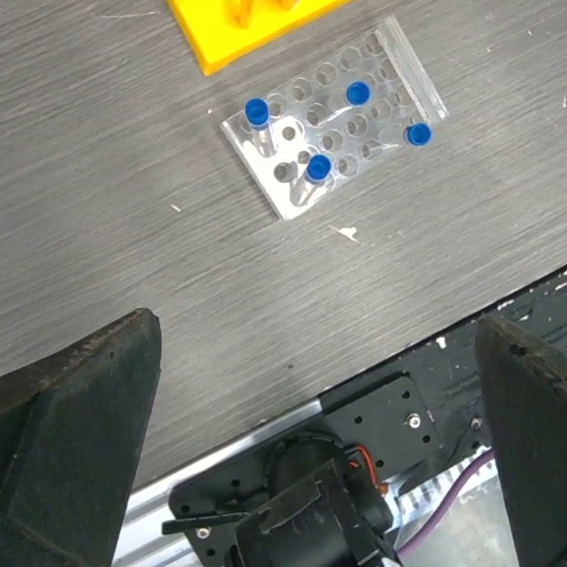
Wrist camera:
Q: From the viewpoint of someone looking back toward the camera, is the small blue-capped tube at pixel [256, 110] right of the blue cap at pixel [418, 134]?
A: Yes
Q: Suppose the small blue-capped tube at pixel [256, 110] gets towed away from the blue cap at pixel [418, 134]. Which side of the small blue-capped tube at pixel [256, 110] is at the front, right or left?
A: Left
